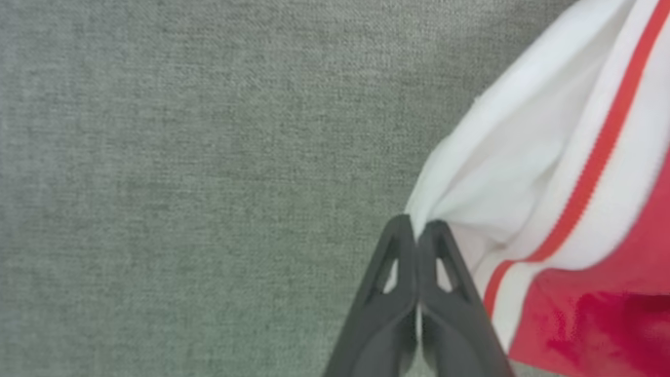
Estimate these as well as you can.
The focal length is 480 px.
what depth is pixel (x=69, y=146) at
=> That's 14 centimetres.
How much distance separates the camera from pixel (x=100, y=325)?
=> It's roughly 15 centimetres from the lens.
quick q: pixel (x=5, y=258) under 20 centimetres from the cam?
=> yes
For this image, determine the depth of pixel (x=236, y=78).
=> Somewhere near 14 centimetres.
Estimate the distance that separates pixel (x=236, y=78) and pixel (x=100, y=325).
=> Looks like 8 centimetres.
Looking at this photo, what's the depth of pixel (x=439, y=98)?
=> 13 centimetres.
